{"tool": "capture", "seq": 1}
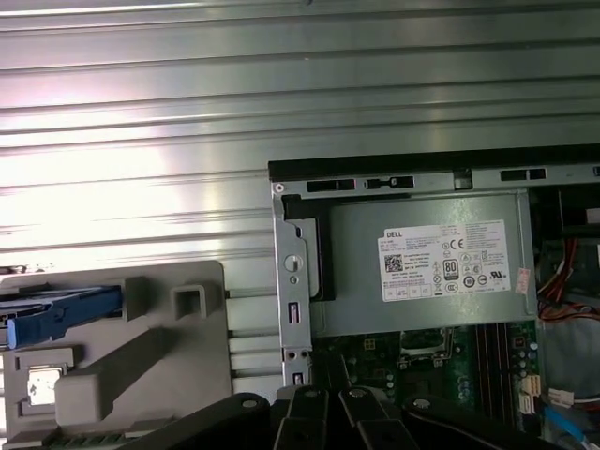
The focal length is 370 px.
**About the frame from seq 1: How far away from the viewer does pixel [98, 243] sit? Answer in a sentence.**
The distance between the lens and pixel [98, 243] is 370 mm.

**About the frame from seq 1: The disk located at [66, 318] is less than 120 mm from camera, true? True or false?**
false

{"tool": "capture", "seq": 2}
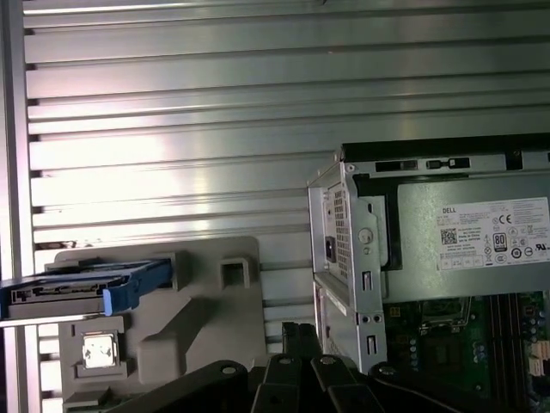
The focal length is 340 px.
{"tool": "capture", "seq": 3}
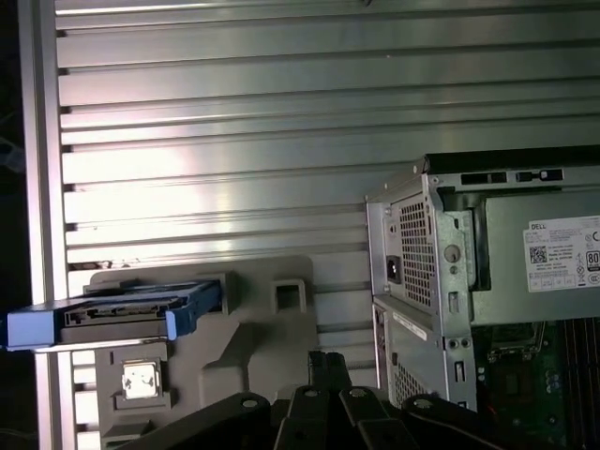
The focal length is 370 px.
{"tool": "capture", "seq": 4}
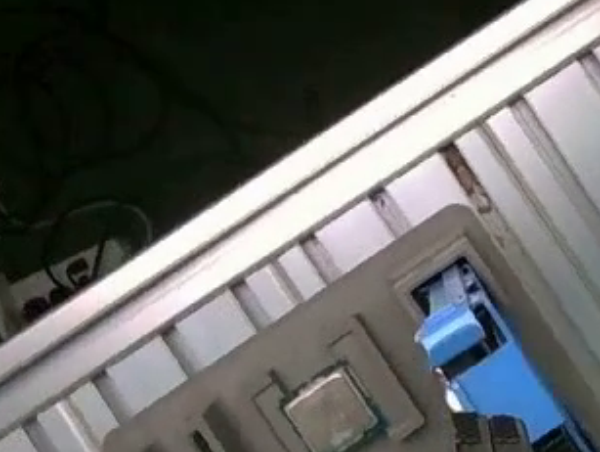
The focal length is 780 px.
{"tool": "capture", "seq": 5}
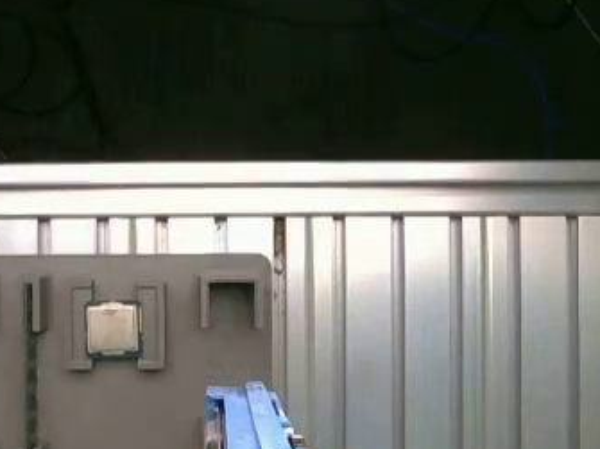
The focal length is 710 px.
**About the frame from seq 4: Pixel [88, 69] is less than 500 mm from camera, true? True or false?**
false

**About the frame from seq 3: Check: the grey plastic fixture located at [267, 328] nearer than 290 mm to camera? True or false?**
false

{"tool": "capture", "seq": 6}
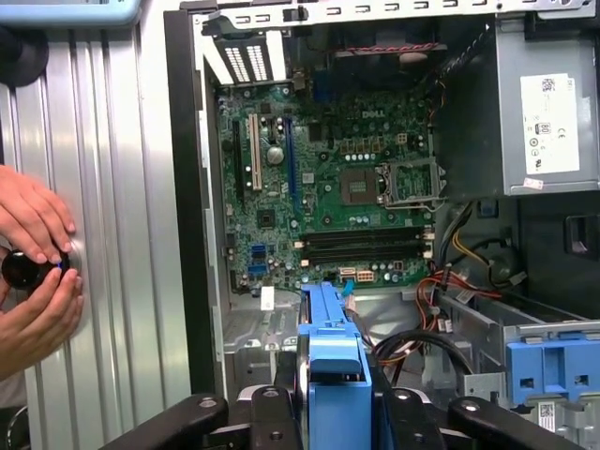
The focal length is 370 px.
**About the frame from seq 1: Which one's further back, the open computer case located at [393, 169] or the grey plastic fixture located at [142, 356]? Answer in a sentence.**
Of the two, the open computer case located at [393, 169] and the grey plastic fixture located at [142, 356], the farther is the grey plastic fixture.

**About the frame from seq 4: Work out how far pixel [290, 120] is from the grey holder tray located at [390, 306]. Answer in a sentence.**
Between pixel [290, 120] and the grey holder tray located at [390, 306], the distance is 878 mm.

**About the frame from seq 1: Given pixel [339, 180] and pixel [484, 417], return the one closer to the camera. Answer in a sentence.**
Comparing pixel [339, 180] and pixel [484, 417], the smaller distance from the camera belongs to pixel [484, 417].

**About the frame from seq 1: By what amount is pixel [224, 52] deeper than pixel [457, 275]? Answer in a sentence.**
The additional distance from the camera to pixel [224, 52], beyond pixel [457, 275], is 161 mm.

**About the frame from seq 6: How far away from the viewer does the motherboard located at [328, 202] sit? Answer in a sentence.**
In camera coordinates, the motherboard located at [328, 202] has a depth of 434 mm.

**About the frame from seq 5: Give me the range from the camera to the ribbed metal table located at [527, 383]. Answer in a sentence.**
Measured from the camera, the ribbed metal table located at [527, 383] is 498 mm away.

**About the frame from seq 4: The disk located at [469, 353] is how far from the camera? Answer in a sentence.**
From the lens, the disk located at [469, 353] is about 211 mm away.

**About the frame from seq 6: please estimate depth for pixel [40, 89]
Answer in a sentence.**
Looking through the camera, pixel [40, 89] is about 450 mm away.

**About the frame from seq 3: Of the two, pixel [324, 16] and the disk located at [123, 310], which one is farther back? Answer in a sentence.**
Out of pixel [324, 16] and the disk located at [123, 310], the one further from the camera is pixel [324, 16].

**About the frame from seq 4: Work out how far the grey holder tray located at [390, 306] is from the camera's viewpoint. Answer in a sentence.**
Looking through the camera, the grey holder tray located at [390, 306] is about 364 mm away.

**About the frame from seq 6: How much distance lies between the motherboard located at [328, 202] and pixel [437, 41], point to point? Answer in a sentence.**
A straight line from the motherboard located at [328, 202] to pixel [437, 41] would be 198 mm long.

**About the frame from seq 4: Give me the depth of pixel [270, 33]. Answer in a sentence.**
The picture puts pixel [270, 33] at a depth of 1214 mm.

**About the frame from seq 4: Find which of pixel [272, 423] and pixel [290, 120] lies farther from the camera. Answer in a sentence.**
Between pixel [272, 423] and pixel [290, 120], the one lying at greater depth is pixel [290, 120].

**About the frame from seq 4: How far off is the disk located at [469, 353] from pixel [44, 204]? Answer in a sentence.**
Measured in 3D, the distance from pixel [44, 204] to the disk located at [469, 353] is 1171 mm.

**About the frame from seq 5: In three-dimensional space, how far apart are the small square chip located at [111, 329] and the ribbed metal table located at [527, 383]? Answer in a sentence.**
The direct distance between the small square chip located at [111, 329] and the ribbed metal table located at [527, 383] works out to 283 mm.

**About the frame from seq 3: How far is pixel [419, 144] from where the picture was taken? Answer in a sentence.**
Pixel [419, 144] has a depth from the camera of 382 mm.

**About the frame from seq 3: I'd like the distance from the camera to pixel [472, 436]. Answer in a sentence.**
The estimated depth of pixel [472, 436] from the camera is 91 mm.

